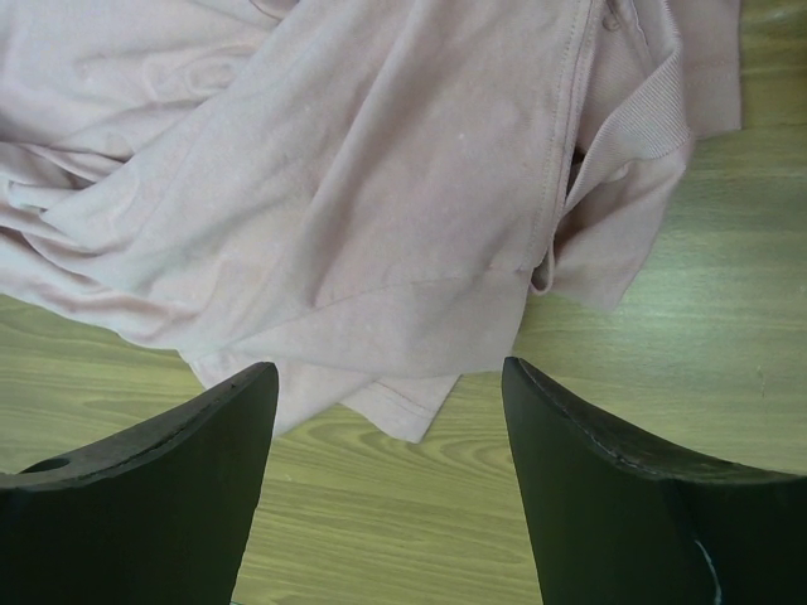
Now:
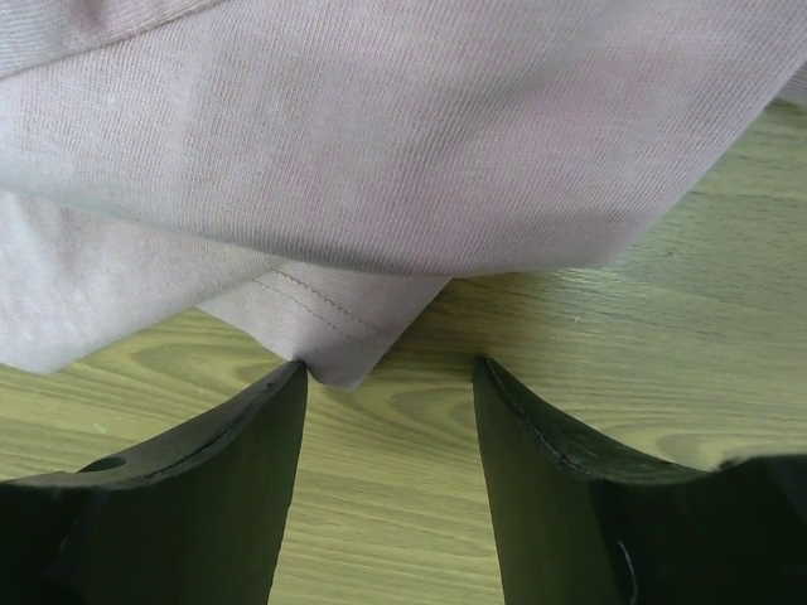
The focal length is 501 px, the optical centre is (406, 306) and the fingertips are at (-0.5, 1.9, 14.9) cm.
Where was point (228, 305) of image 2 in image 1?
[355, 401]
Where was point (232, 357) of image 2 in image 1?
[357, 429]
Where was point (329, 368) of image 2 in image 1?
[404, 431]
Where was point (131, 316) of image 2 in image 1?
[311, 408]
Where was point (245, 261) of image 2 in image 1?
[362, 378]
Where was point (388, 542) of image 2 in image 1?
[455, 553]
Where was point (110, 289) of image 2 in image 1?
[303, 395]
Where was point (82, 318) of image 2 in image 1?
[290, 409]
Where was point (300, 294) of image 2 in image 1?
[388, 393]
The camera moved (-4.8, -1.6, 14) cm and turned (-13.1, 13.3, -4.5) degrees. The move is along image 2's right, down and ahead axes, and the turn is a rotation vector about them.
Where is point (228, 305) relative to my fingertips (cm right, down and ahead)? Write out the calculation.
Match in image 1: (355, 401)
Lens distortion: small
Without the rotation = (355, 401) rotated by (13.1, -13.3, 4.5) degrees = (231, 278)
Disparity in y = 278 - 305 = -27 px
Pixels from centre = 278 - 306 = -28 px
Depth = (focal length * move down - pixels from centre * move ahead) / disparity = (501 * (-1.6) - (-28) * 14) / (-27) = (-801.6 - (-392)) / (-27) = -409.6 / (-27) = 15.2 cm
Right of the camera = (x - centre x) * depth / focal length = (228 - 406) * 15.2 / 501 = -5.4 cm
Down from the camera = (y - centre y) * depth / focal length = (305 - 306) * 15.2 / 501 = 0.0 cm
From the fingertips = (right, down, depth) - fingertips = (-5.4, 0.0, 15.2) - (-0.5, 1.9, 14.9) = (-4.9, -1.9, 0.3) cm
Is that point where the fingertips would close? no
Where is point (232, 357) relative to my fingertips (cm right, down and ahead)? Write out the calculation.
Match in image 1: (357, 429)
Lens distortion: small
Without the rotation = (357, 429) rotated by (13.1, -13.3, 4.5) degrees = (232, 306)
Disparity in y = 306 - 357 = -51 px
Pixels from centre = 306 - 306 = 0 px
Depth = (focal length * move down - pixels from centre * move ahead) / disparity = (501 * (-1.6) - 0 * 14) / (-51) = (-801.6 - 0) / (-51) = -801.6 / (-51) = 15.7 cm
Right of the camera = (x - centre x) * depth / focal length = (232 - 406) * 15.7 / 501 = -5.5 cm
Down from the camera = (y - centre y) * depth / focal length = (357 - 306) * 15.7 / 501 = 1.6 cm
From the fingertips = (right, down, depth) - fingertips = (-5.5, 1.6, 15.7) - (-0.5, 1.9, 14.9) = (-5.0, -0.3, 0.8) cm
Is that point where the fingertips would close? maybe
